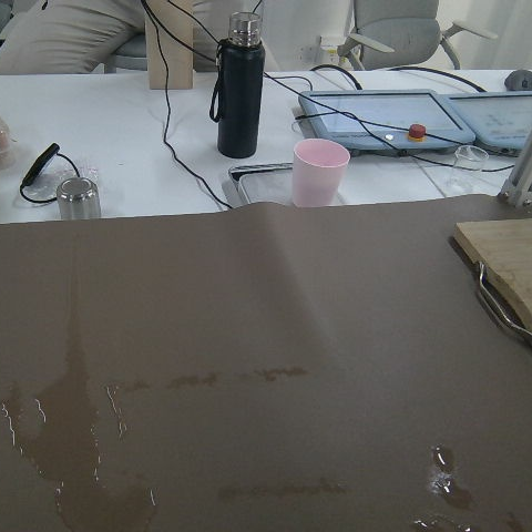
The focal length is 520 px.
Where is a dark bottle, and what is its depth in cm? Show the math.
Position in the image: (239, 55)
Endpoints: (218, 83), (262, 87)
Apparent size = sqrt((262 - 218)**2 + (87 - 83)**2) = 44 px
Real size ~ 7.2 cm
Depth = focal length * real size / apparent size = 520 * 7.2 / 44 = 85.1 cm
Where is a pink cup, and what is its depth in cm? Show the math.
Position in the image: (321, 160)
Endpoints: (293, 172), (344, 172)
Apparent size = 344 - 293 = 51 px
Real size ~ 6.7 cm
Depth = focal length * real size / apparent size = 520 * 6.7 / 51 = 68.3 cm
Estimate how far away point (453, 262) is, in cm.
56.7
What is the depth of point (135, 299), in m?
0.498
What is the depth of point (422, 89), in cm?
110.3
